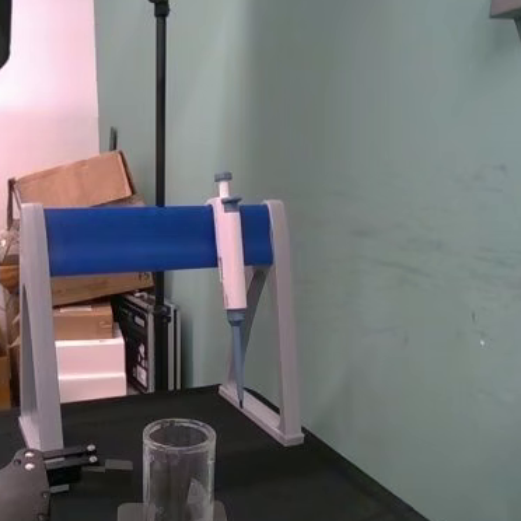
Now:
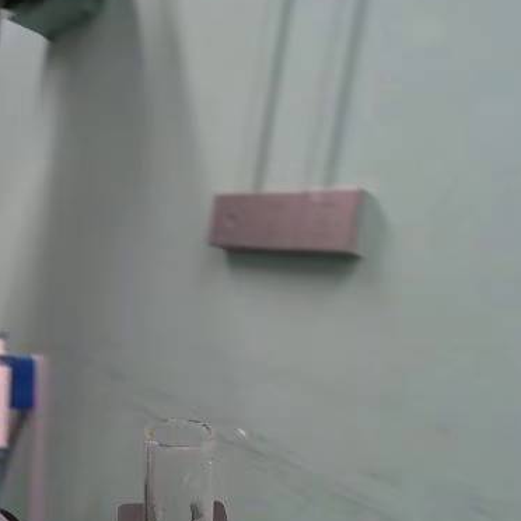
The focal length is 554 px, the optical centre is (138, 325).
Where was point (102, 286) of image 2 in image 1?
[330, 129]
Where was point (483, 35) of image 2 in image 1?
out of view
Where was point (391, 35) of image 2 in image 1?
out of view
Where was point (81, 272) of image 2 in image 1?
[301, 120]
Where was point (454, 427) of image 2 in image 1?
out of view
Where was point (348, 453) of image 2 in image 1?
out of view
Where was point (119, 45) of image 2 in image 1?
out of view
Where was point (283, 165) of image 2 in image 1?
out of view
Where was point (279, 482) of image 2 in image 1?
out of view
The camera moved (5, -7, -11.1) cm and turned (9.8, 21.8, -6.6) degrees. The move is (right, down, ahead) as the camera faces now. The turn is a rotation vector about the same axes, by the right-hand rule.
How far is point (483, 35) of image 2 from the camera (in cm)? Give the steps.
Same point in image 1: out of view, so can't triangulate
Estimated depth: about 65.6 cm
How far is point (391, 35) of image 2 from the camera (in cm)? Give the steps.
Same point in image 1: out of view, so can't triangulate
Estimated depth: about 74.6 cm
